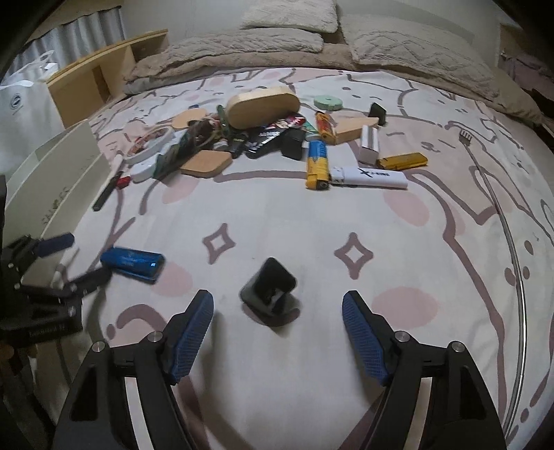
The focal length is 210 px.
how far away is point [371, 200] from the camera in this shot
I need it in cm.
17
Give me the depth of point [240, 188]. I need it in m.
0.20
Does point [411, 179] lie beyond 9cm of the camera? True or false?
True.
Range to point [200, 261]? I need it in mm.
152
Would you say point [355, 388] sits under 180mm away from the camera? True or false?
True.
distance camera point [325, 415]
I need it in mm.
84
